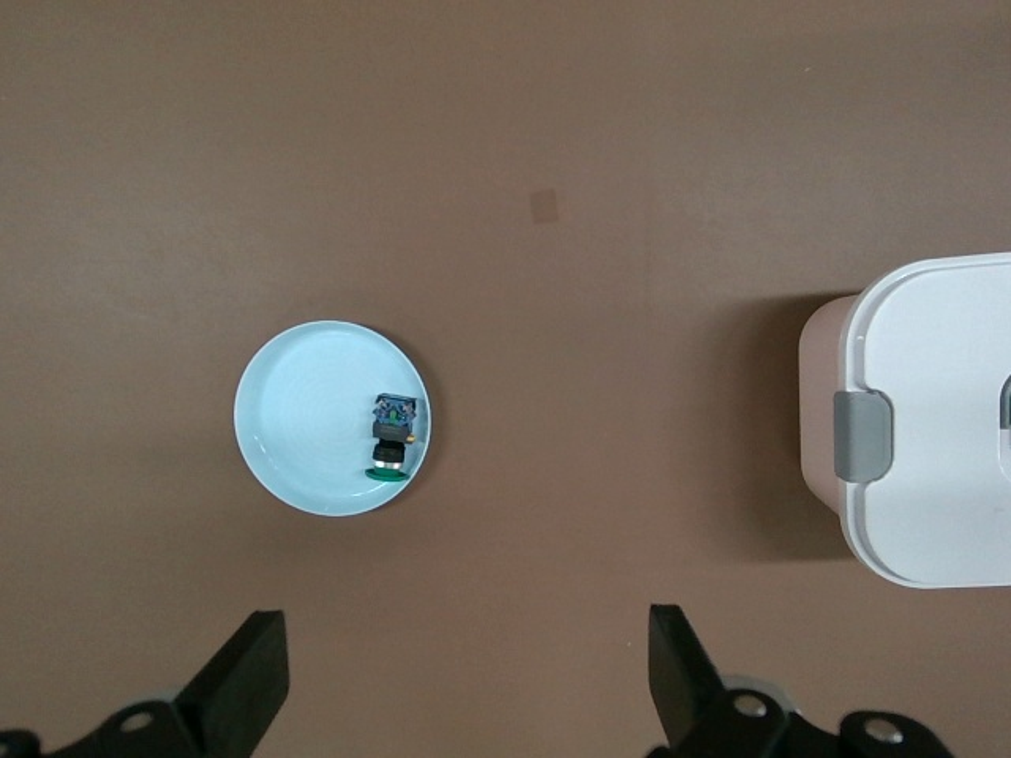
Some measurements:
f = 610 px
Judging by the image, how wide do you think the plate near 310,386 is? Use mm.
184
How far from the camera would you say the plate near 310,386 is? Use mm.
580
